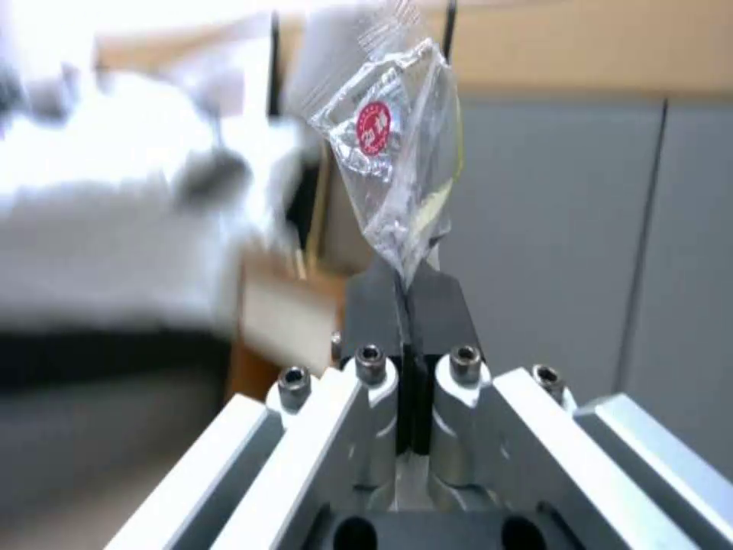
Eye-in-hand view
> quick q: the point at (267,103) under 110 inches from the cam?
yes
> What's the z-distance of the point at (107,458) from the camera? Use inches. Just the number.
32.4
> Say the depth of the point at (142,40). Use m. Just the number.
1.799
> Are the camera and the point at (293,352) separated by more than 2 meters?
no
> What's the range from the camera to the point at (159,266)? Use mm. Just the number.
825
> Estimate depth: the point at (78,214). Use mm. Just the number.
666
